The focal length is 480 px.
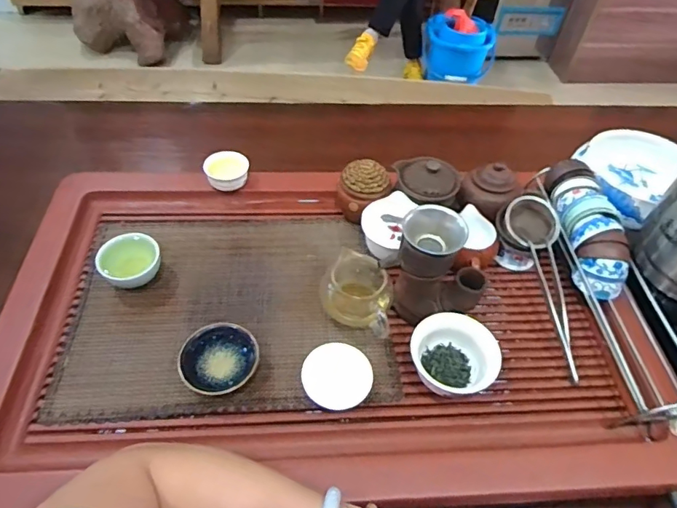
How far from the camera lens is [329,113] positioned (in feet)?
3.077

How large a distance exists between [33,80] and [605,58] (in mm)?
2444

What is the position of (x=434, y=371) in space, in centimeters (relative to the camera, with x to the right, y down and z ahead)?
(10.6, 13.1, 53.7)

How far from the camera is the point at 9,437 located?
1.604ft

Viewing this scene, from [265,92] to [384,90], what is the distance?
39.8cm

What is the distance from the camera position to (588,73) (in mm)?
2416

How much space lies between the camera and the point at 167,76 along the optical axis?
5.075 feet

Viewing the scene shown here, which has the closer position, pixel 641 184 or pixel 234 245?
pixel 234 245

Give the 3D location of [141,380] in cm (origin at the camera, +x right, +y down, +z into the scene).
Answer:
(-22.0, 14.1, 54.1)

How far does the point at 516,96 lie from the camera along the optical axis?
162.2 cm

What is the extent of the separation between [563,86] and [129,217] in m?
2.459

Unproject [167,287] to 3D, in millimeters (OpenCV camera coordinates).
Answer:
(-218, 43, 618)

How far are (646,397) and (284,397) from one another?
0.408 m

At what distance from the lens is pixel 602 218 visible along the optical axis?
1.983 ft

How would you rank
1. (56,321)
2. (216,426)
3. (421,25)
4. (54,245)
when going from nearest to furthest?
(216,426) < (56,321) < (54,245) < (421,25)

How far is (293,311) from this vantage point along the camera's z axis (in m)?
0.609

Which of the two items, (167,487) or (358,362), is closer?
(167,487)

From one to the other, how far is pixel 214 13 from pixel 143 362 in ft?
7.263

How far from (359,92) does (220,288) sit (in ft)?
3.852

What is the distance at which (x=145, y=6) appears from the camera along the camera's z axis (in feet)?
7.718

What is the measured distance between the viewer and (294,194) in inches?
29.11

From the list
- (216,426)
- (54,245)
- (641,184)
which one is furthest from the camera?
(641,184)

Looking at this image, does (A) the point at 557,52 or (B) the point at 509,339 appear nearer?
(B) the point at 509,339
